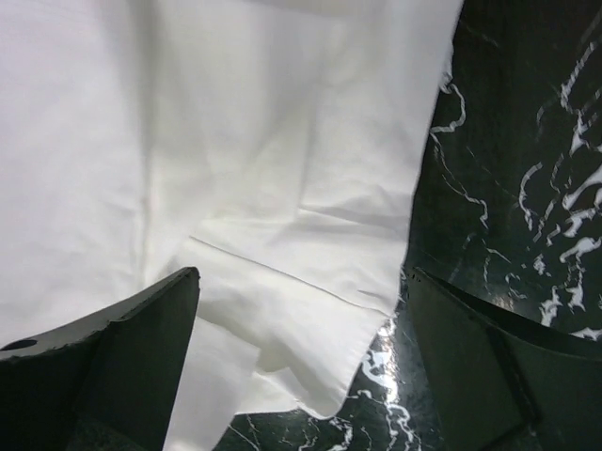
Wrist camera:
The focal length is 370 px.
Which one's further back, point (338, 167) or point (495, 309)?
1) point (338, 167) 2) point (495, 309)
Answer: 1
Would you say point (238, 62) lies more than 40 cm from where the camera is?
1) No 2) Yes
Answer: 1
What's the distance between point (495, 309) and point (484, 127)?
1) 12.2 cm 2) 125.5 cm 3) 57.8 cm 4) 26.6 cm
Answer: 1
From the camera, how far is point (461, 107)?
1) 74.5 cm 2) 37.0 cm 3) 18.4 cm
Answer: 3
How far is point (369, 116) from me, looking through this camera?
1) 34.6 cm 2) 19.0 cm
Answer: 2
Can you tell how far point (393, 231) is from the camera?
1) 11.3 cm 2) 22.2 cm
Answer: 2
